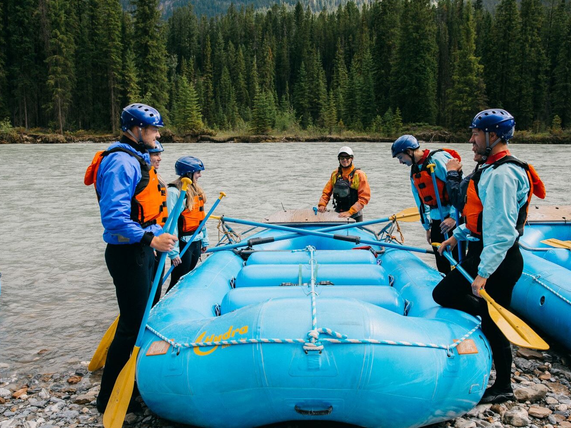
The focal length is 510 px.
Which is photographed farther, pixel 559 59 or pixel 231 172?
pixel 559 59

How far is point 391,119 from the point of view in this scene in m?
43.7

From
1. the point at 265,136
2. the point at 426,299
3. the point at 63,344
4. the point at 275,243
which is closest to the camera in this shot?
the point at 426,299

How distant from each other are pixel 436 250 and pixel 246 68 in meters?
63.3

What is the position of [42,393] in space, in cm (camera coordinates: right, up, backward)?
(-164, -121, -350)

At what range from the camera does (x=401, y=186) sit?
1433 cm

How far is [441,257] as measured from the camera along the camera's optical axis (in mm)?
4377

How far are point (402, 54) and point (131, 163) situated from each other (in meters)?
47.4

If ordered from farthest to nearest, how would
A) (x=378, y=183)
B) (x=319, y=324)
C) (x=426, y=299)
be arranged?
(x=378, y=183) → (x=426, y=299) → (x=319, y=324)

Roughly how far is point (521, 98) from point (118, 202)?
46296 mm

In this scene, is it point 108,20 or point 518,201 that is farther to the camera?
point 108,20

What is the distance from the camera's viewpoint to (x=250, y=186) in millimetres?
14677

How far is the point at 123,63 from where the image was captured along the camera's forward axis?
4198 cm

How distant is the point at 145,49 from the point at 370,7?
42.2 m

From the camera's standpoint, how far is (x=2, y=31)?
142 feet

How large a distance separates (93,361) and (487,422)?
107 inches

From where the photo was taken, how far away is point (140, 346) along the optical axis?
9.47 ft

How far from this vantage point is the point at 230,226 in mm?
9689

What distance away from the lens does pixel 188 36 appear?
73.4 metres

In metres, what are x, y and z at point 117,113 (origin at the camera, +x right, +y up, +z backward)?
(-13.50, 8.12, -41.49)

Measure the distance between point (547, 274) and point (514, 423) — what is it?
1.62 meters

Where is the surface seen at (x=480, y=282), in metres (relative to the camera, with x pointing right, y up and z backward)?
(1.04, -0.36, -2.64)

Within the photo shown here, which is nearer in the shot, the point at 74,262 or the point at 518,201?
the point at 518,201
